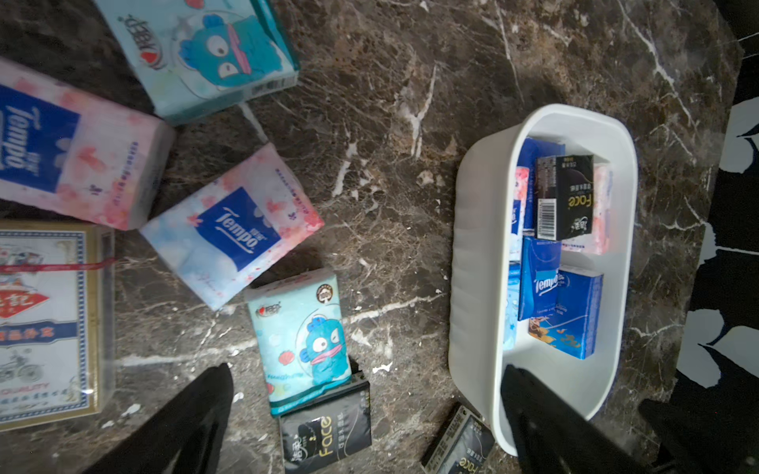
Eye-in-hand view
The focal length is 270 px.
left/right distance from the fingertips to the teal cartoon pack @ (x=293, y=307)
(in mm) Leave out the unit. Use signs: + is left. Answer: 46
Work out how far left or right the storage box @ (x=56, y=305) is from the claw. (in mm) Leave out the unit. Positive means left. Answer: 143
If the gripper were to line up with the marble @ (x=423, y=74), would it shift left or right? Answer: right
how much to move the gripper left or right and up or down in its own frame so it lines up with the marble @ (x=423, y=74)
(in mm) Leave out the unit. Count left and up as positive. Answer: (-40, 96)
